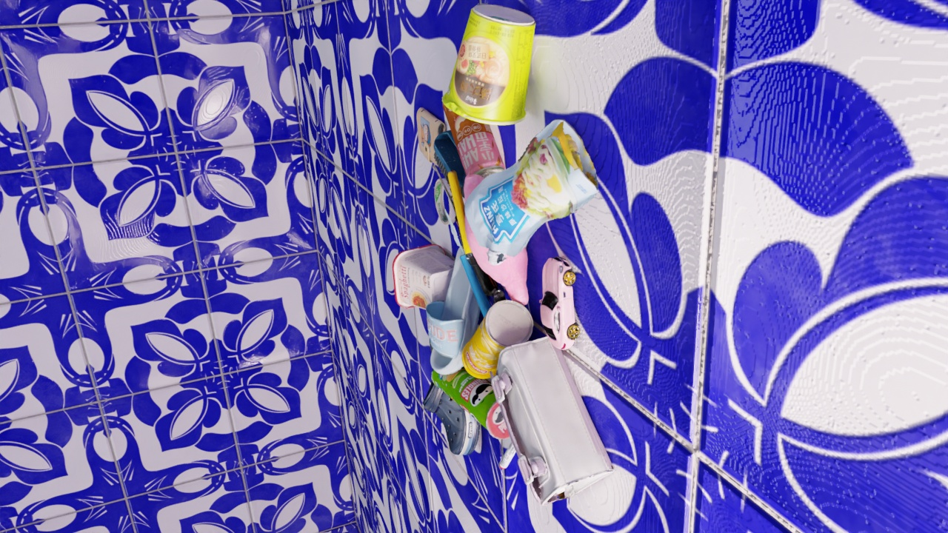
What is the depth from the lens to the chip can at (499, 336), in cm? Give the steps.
Opposite edges: (523, 305), (474, 377)
Physical size parallel to the image plane ~ 13.3 cm
Apparent size = sqrt((523 - 474)**2 + (377 - 305)**2) = 87 px
Focal length ~ 680 px
Depth = focal length * physical size / apparent size = 680 * 13.3 / 87 = 104.0 cm
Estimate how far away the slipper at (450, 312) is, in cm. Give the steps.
Opposite edges: (460, 251), (440, 373)
Physical size parallel to the image plane ~ 21.5 cm
Apparent size = sqrt((460 - 440)**2 + (373 - 251)**2) = 124 px
Depth = focal length * physical size / apparent size = 680 * 21.5 / 124 = 117.9 cm
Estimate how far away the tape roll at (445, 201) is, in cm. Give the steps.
Opposite edges: (438, 178), (448, 224)
Physical size parallel to the image plane ~ 8.7 cm
Apparent size = sqrt((448 - 438)**2 + (224 - 178)**2) = 47 px
Depth = focal length * physical size / apparent size = 680 * 8.7 / 47 = 125.9 cm
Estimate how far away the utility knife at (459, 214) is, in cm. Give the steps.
Opposite edges: (451, 171), (470, 257)
Physical size parallel to the image plane ~ 13.4 cm
Apparent size = sqrt((470 - 451)**2 + (257 - 171)**2) = 88 px
Depth = focal length * physical size / apparent size = 680 * 13.4 / 88 = 103.5 cm
